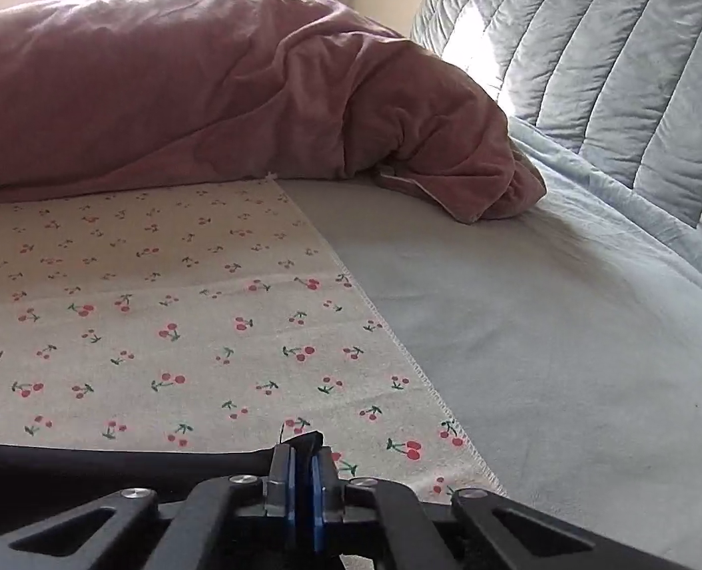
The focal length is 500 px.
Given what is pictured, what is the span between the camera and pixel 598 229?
57.6 centimetres

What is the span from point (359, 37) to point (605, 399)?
45.4 cm

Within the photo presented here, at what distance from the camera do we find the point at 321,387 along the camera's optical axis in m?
0.241

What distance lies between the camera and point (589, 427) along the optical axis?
256mm

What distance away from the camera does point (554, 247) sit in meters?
0.485

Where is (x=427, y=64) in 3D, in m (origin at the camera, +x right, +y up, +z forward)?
(0.090, 0.249, 0.519)

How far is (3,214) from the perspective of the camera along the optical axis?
0.336 meters

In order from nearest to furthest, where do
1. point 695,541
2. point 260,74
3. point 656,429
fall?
point 695,541
point 656,429
point 260,74

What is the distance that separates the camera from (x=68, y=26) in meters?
0.392

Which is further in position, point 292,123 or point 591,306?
point 292,123

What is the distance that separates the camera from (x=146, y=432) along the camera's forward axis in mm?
189

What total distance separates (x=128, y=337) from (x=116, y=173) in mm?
259

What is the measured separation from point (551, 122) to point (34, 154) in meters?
0.806

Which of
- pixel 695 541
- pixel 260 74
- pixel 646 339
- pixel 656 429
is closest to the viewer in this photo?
pixel 695 541

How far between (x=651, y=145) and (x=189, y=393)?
0.728 m

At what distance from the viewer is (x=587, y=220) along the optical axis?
0.591 metres

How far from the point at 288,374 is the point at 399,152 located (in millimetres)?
359

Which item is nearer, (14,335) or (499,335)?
(14,335)

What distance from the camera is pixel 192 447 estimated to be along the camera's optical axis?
0.189 meters

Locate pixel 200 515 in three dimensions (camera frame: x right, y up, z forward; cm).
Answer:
(-2.5, -3.9, 7.4)

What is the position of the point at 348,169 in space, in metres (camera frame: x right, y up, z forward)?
(-0.002, 0.125, 0.527)

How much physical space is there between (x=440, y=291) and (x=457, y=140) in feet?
0.772
